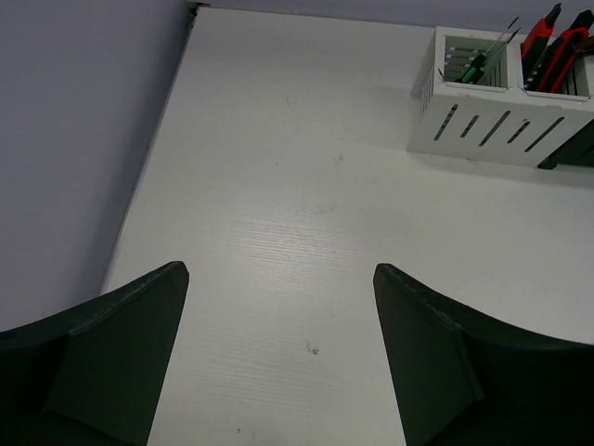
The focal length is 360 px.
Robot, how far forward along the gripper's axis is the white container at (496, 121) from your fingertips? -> 12.0 inches
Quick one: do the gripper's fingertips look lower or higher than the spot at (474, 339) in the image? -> Higher
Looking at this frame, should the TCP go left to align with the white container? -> No
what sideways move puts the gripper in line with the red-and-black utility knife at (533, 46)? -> Right: 11.1 inches
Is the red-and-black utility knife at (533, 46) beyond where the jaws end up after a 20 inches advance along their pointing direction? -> No
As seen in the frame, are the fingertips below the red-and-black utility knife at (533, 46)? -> Yes
